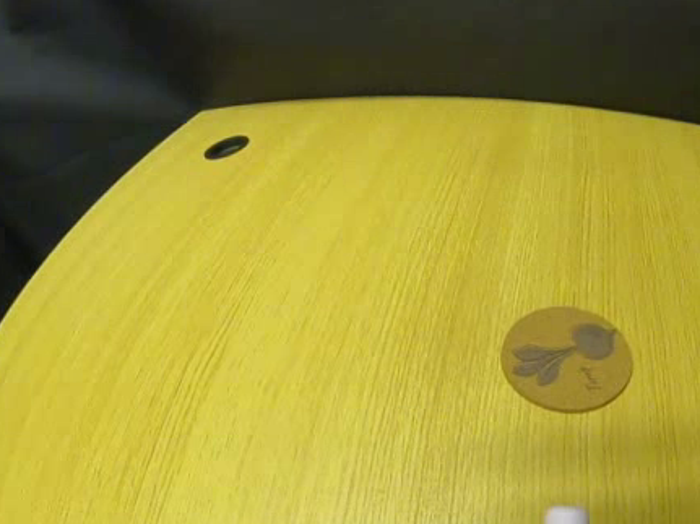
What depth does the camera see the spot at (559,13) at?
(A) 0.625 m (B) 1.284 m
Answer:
(A)
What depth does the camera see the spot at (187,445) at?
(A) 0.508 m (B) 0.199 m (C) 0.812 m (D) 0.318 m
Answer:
(D)
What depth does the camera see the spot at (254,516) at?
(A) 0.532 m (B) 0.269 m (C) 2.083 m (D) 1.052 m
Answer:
(B)
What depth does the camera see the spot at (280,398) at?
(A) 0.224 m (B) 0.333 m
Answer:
(B)
